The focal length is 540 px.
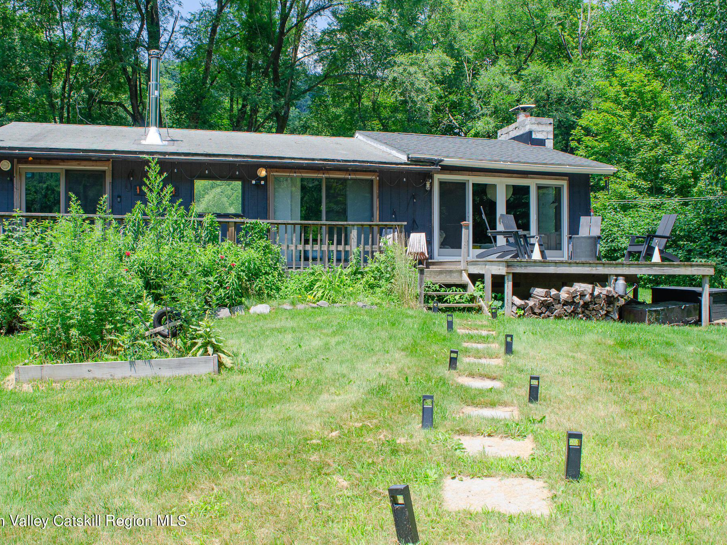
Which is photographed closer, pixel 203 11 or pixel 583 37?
pixel 203 11

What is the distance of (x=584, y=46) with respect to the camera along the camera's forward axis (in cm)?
2690

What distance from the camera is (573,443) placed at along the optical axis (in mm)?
2707

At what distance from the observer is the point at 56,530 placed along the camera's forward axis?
7.71 feet

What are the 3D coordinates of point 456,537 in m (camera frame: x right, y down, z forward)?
(0.39, 1.10, 2.25)

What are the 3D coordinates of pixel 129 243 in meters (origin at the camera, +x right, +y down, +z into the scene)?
(-2.78, -0.35, 6.44)

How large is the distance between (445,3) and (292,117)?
8.65 m

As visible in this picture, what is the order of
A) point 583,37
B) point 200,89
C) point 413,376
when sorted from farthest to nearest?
point 583,37
point 200,89
point 413,376

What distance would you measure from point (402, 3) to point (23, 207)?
58.6 ft

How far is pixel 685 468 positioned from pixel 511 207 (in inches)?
393

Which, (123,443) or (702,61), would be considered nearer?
(123,443)

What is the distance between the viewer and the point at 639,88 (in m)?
20.0

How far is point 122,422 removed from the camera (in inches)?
138

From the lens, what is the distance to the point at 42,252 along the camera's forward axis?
21.5 feet

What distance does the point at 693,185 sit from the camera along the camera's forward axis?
19354 mm

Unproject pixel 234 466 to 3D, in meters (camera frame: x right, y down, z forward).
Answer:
(-0.69, 1.03, 2.88)

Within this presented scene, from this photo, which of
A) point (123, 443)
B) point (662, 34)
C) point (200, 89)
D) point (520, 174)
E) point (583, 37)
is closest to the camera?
point (123, 443)

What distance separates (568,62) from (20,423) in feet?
93.9

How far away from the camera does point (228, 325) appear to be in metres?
6.56

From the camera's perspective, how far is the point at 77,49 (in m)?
19.8

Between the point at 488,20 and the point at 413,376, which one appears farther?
the point at 488,20

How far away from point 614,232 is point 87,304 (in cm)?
1440

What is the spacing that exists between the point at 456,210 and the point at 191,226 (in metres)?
6.21
